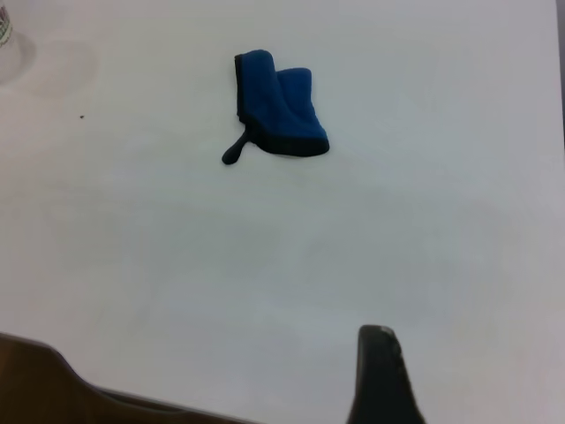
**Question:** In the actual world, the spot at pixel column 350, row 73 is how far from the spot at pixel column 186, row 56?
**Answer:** 7.7 inches.

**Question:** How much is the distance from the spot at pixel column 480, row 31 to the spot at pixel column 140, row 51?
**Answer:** 16.0 inches.

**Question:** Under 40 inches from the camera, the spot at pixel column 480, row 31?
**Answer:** Yes.

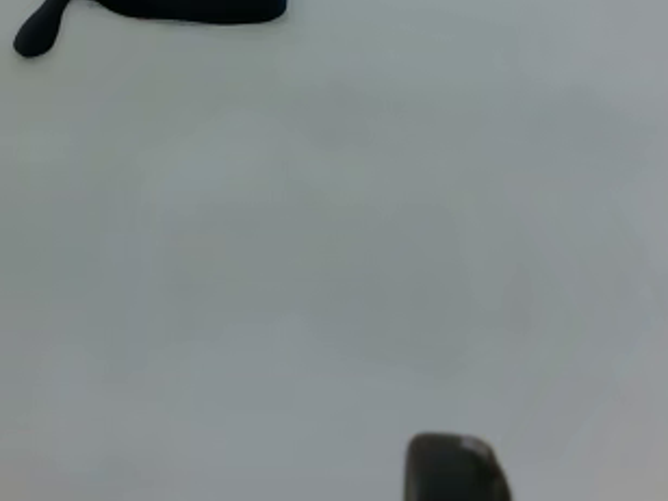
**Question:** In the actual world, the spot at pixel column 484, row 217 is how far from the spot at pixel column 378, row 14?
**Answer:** 4.1 inches.

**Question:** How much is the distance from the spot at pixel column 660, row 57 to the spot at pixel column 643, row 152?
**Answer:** 1.9 inches.

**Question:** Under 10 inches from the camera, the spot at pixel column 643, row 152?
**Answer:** No.

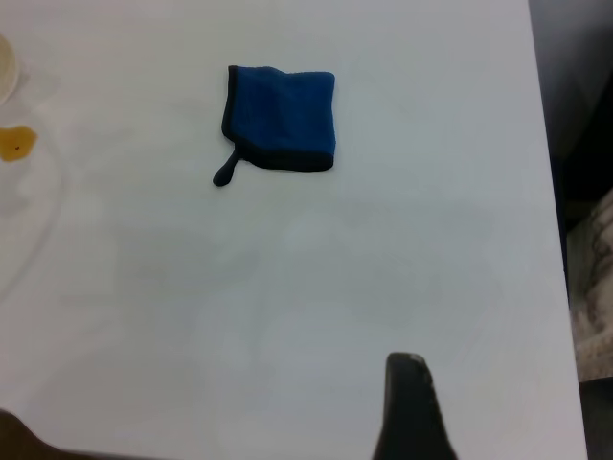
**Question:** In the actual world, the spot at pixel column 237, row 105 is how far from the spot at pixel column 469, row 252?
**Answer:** 10.6 inches.

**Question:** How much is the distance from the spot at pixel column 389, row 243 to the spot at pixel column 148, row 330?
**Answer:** 8.8 inches.

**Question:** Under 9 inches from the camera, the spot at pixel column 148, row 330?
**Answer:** No.

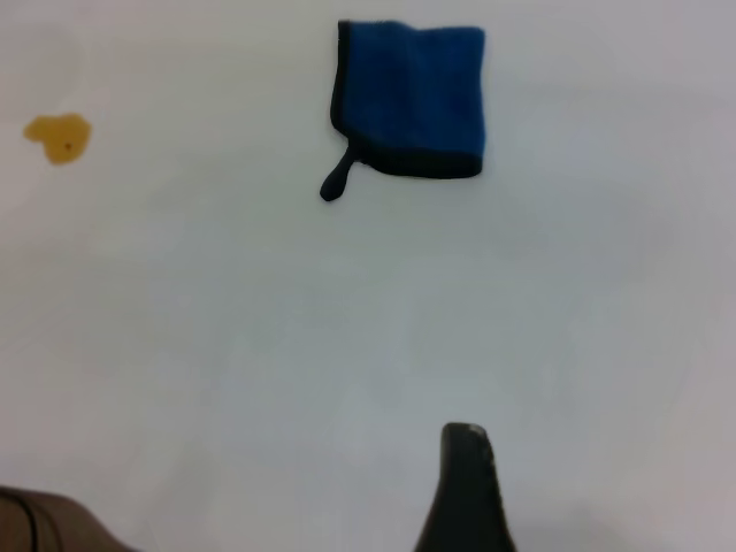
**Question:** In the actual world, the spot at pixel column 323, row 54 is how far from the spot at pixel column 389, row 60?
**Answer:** 2.2 inches.

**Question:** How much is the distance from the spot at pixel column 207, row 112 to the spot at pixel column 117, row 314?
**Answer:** 6.5 inches.

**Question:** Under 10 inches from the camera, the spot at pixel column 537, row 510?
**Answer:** No.

